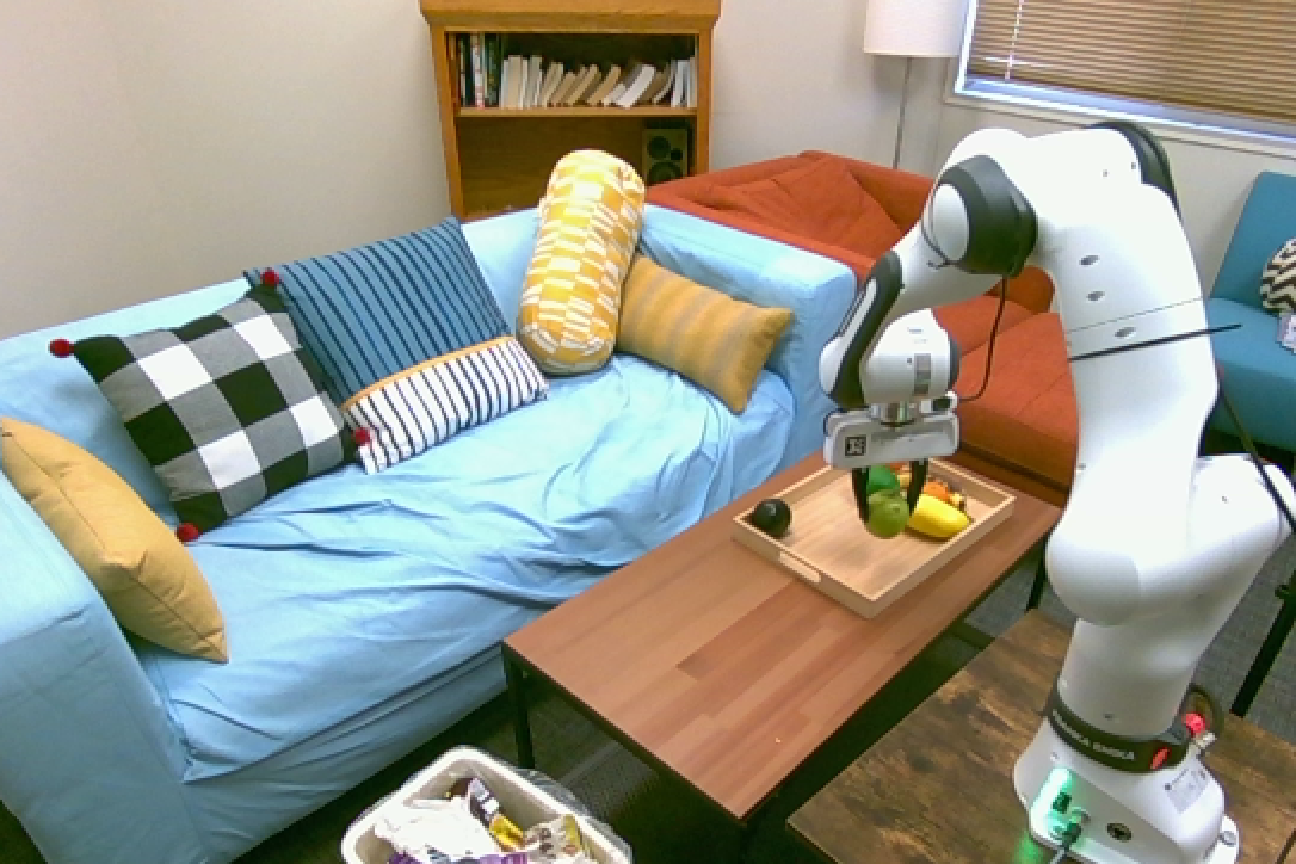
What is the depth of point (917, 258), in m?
1.045
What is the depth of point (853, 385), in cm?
119.7
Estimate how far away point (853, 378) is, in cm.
119.1
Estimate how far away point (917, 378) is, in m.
1.211
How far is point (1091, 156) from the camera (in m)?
0.821
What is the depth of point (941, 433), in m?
1.390
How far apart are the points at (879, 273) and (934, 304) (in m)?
0.074
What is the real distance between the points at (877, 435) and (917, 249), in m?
0.371
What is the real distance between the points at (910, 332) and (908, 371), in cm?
5.6
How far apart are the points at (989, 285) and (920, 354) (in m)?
0.182
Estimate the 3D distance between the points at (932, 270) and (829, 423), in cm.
35.9
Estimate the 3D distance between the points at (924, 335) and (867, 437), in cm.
19.8
